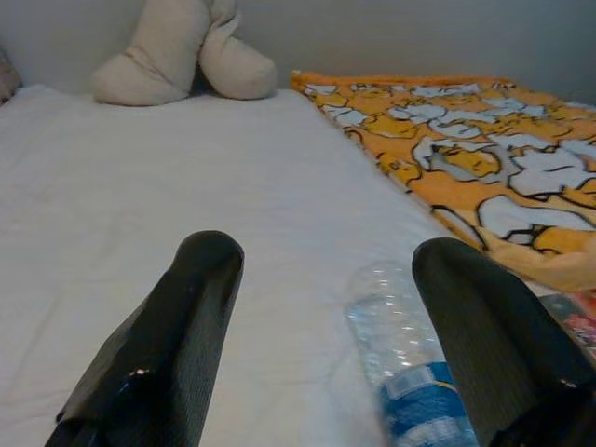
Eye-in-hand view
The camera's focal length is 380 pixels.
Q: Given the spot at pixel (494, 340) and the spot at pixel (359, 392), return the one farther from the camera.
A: the spot at pixel (359, 392)
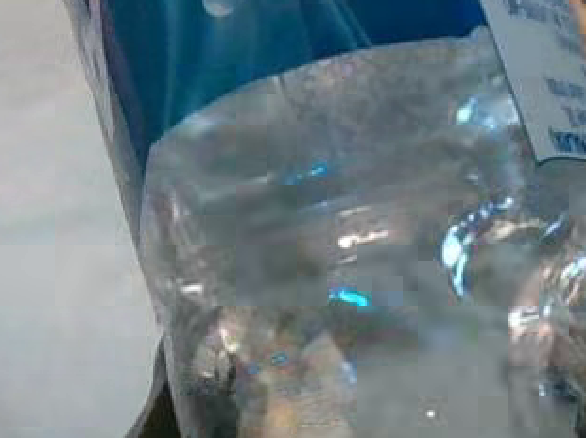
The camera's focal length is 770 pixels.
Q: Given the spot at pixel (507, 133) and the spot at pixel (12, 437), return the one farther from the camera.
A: the spot at pixel (12, 437)
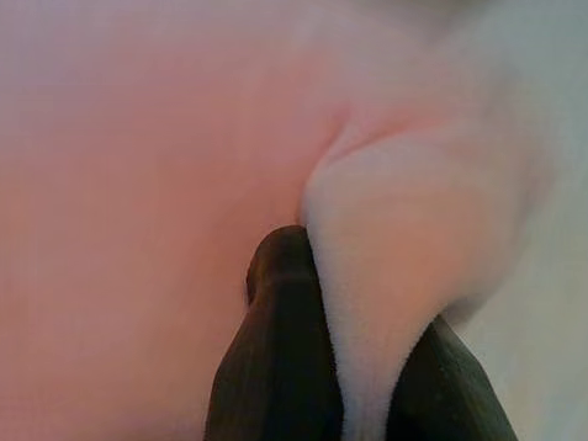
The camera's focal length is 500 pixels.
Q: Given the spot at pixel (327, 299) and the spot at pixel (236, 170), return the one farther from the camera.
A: the spot at pixel (236, 170)
